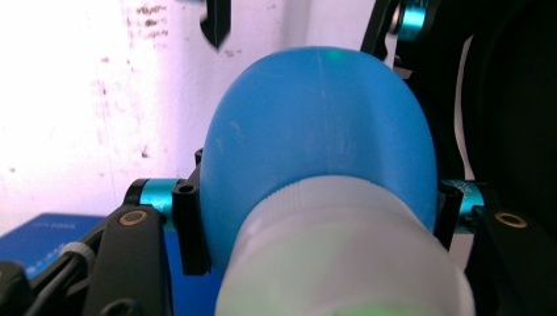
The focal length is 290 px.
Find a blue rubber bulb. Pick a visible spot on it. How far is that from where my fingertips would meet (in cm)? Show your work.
Where the fingertips would meet: at (302, 177), depth ≈ 11.4 cm
Blue rubber bulb: at (319, 115), depth ≈ 8.3 cm
Forward = object depth - fingertip depth = 8.3 - 11.4 = -3.1 cm
Right of the fingertips ≈ 0.2 cm
Down from the fingertips ≈ -2.0 cm
Distance = √(forward² + right² + down²) = √((-3.1)² + 0.2² + (-2.0)²) = 3.7 cm
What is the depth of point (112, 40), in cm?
27.9
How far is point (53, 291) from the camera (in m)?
0.07
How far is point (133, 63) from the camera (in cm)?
28.5
